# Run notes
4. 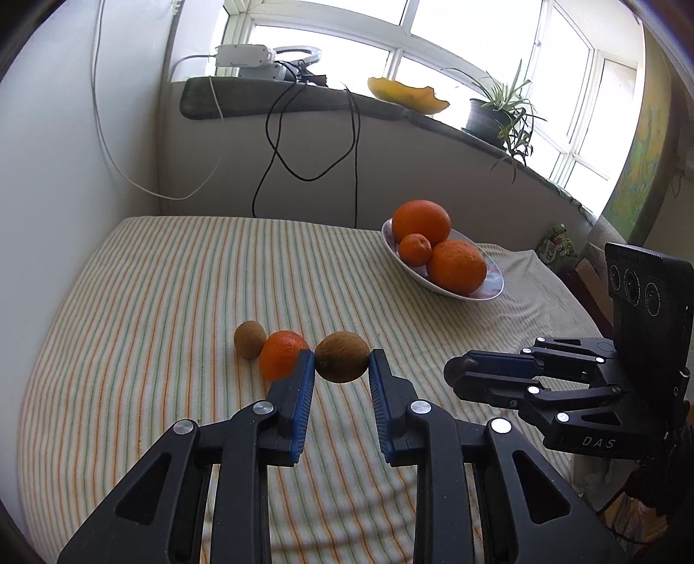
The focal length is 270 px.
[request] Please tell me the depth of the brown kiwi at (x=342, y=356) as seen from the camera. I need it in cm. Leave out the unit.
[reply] 11.6
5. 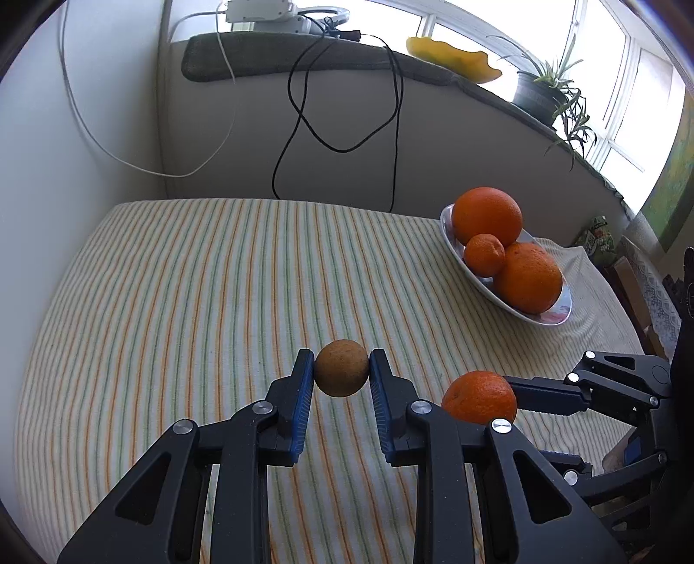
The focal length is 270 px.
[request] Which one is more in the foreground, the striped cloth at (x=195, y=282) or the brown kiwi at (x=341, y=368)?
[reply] brown kiwi
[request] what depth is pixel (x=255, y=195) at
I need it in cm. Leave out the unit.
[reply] 42.9
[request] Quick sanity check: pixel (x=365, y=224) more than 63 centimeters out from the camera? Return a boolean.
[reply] False
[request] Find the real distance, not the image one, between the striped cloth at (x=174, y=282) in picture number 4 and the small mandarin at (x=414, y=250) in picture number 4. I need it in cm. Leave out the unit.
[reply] 24.9
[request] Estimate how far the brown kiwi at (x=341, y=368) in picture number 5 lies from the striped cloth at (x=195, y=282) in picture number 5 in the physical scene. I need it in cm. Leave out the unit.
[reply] 13.2
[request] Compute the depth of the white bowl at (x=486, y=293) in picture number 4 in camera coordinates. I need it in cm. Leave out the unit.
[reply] 28.8
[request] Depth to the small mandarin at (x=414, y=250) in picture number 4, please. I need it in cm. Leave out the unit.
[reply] 27.6
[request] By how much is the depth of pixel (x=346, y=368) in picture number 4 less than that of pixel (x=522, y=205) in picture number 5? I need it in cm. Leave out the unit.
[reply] 41.9
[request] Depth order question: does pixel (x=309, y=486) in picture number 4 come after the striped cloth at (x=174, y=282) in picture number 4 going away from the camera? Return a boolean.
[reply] False
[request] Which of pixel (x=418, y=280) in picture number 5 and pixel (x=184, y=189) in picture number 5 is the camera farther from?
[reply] pixel (x=184, y=189) in picture number 5
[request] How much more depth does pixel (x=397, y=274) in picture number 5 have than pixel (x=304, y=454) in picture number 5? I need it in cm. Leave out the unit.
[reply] 10.4
